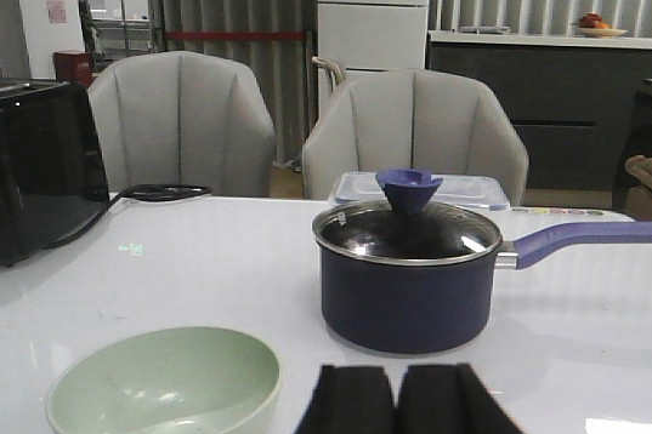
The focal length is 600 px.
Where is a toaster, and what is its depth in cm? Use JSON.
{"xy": [52, 170], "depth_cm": 69.8}
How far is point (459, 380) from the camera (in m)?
0.108
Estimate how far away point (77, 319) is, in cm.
55.8
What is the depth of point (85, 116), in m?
0.771
